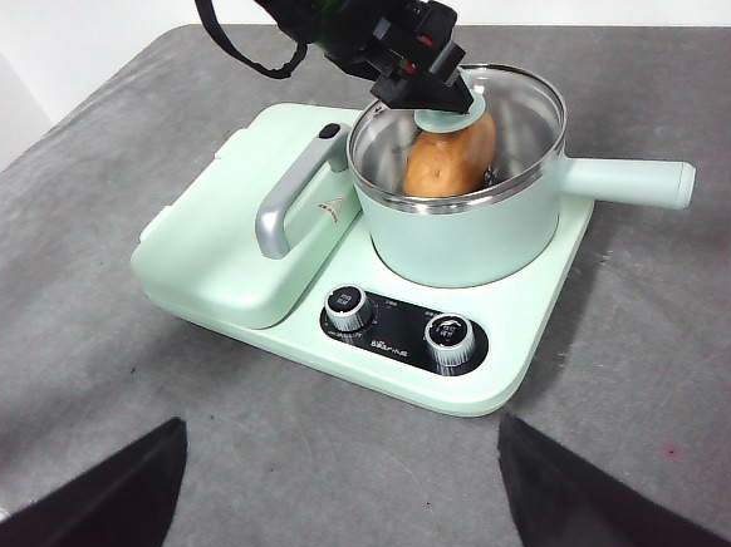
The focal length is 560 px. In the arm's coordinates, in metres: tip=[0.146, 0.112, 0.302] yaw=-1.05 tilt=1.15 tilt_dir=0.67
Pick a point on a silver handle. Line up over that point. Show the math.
Silver handle: at (327, 147)
Going straight down, the gripper lands: below the picture
Gap right in the picture: about -0.056 m
Gap up in the picture: about 0.352 m
Picture right, in the arm's axes = (cos(yaw), sin(yaw)) = (cos(-1.05), sin(-1.05)) = (0.498, -0.867)
Picture up, in the arm's axes = (-sin(yaw), cos(yaw)) = (0.867, 0.498)
Move = gap right * picture right + gap up * picture up = -0.056 * (0.498, -0.867) + 0.352 * (0.867, 0.498) = (0.277, 0.224) m
Goal = tip + move = (0.146, 0.112) + (0.277, 0.224) = (0.423, 0.336) m
Length of the move = sqrt(0.277^2 + 0.224^2) = 0.356 m
Lined up before moving (within 0.02 m)? 0.356 >= 0.02, so no
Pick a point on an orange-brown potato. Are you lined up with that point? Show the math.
Orange-brown potato: at (447, 163)
Going straight down, the gripper lands: below the picture
Gap right in the picture: about 0.035 m
Gap up in the picture: about 0.289 m
Picture right, in the arm's axes = (cos(yaw), sin(yaw)) = (cos(-1.05), sin(-1.05)) = (0.498, -0.867)
Picture up, in the arm's axes = (-sin(yaw), cos(yaw)) = (0.867, 0.498)
Move = gap right * picture right + gap up * picture up = 0.035 * (0.498, -0.867) + 0.289 * (0.867, 0.498) = (0.268, 0.114) m
Goal = tip + move = (0.146, 0.112) + (0.268, 0.114) = (0.414, 0.226) m
Length of the move = sqrt(0.268^2 + 0.114^2) = 0.291 m
Lined up (within 0.02 m)? 0.291 >= 0.02, so no
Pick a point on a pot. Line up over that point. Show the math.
Pot: at (472, 238)
Going straight down, the gripper lands: below the picture
Gap right in the picture: about 0.042 m
Gap up in the picture: about 0.235 m
Picture right, in the arm's axes = (cos(yaw), sin(yaw)) = (cos(-1.05), sin(-1.05)) = (0.498, -0.867)
Picture up, in the arm's axes = (-sin(yaw), cos(yaw)) = (0.867, 0.498)
Move = gap right * picture right + gap up * picture up = 0.042 * (0.498, -0.867) + 0.235 * (0.867, 0.498) = (0.225, 0.081) m
Goal = tip + move = (0.146, 0.112) + (0.225, 0.081) = (0.371, 0.193) m
Length of the move = sqrt(0.225^2 + 0.081^2) = 0.239 m
Lined up before moving (within 0.02 m)? 0.239 >= 0.02, so no
